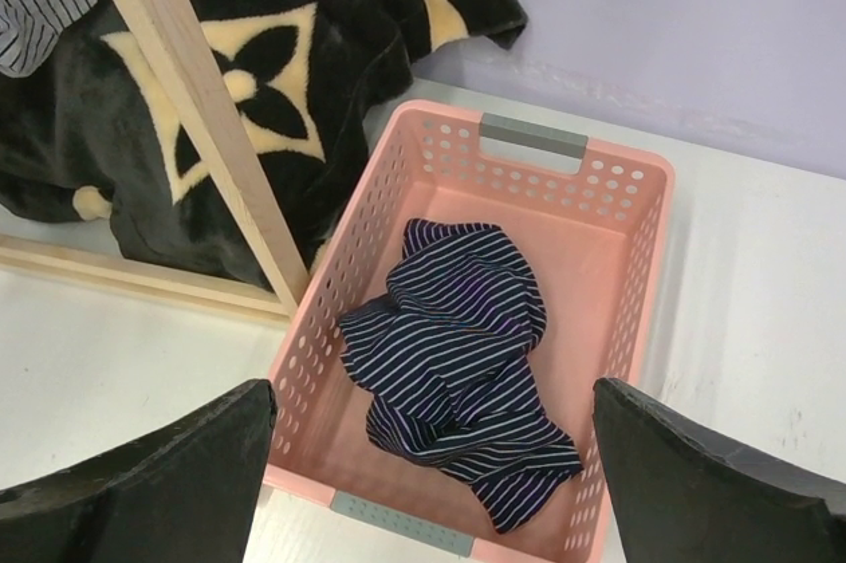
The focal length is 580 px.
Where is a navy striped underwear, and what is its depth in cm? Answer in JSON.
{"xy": [463, 362], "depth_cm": 34.5}
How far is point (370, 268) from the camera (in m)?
0.452
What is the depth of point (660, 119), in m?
0.523
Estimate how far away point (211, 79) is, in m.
0.233
